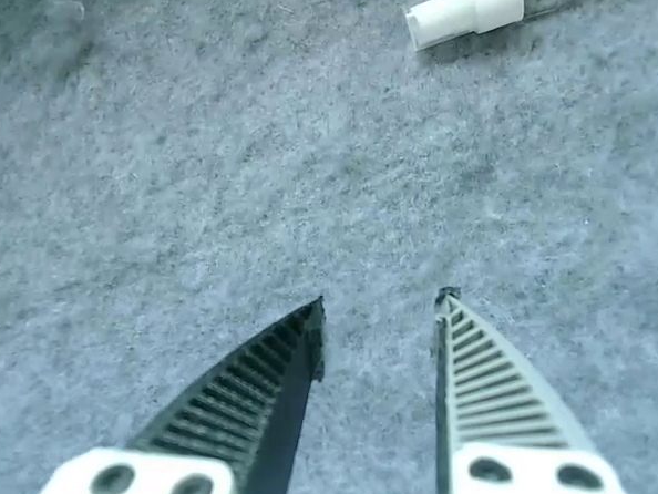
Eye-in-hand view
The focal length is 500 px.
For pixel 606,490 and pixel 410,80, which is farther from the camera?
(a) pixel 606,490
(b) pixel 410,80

b

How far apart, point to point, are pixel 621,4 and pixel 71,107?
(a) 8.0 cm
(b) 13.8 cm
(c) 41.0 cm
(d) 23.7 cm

d

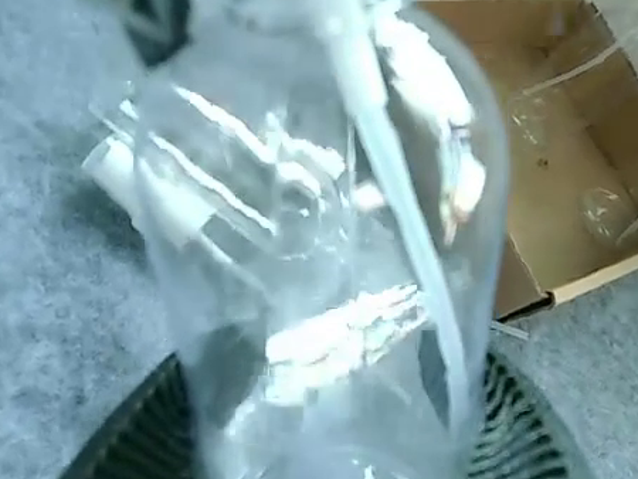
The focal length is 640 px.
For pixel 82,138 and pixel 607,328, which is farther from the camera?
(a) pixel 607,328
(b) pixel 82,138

a

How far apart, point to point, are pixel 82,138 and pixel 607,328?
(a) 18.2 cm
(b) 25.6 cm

b

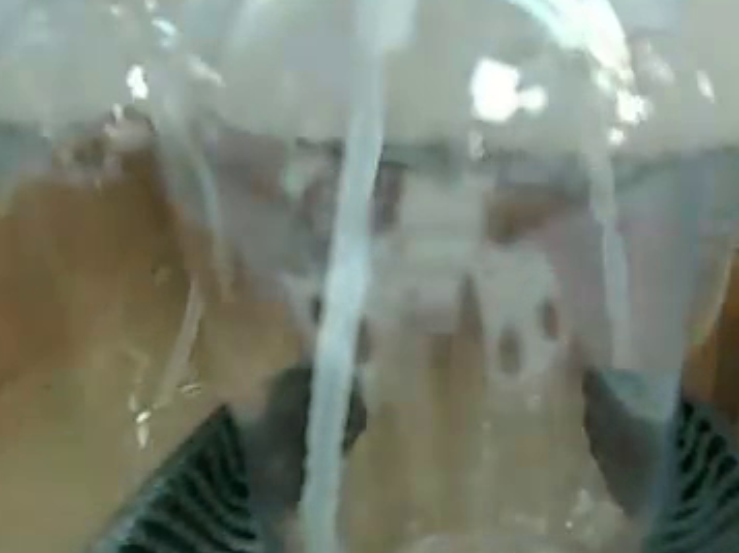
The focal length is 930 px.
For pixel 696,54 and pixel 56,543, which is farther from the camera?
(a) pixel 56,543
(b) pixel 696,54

b

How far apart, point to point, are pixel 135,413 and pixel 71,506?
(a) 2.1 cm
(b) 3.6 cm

a

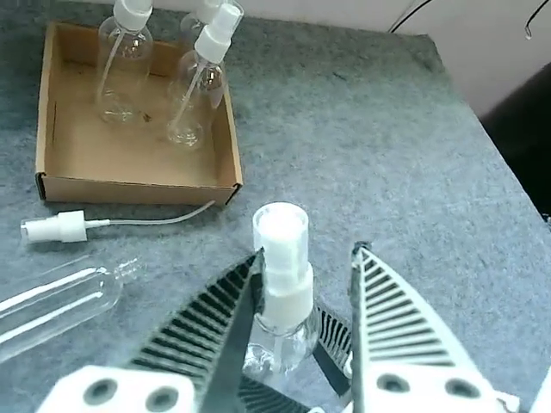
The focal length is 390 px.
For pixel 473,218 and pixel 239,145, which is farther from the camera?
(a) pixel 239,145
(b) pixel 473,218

b

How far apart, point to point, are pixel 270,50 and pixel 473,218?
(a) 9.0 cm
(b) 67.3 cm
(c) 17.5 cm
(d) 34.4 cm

d

